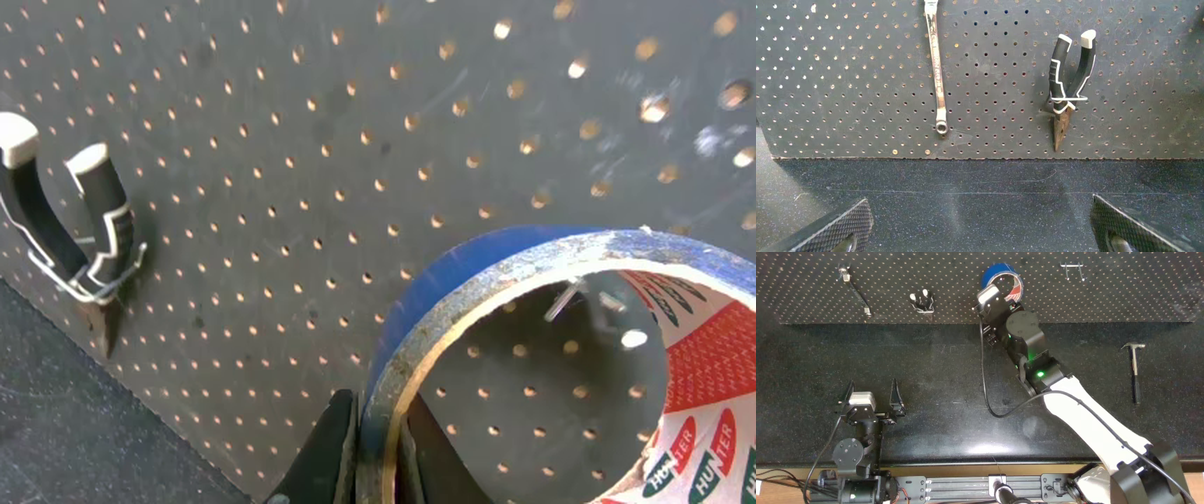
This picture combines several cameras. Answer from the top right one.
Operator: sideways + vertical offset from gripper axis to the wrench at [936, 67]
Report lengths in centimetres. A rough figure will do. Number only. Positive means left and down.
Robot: [7, -1]
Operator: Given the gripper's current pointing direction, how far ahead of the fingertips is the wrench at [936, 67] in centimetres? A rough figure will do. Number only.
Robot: 24
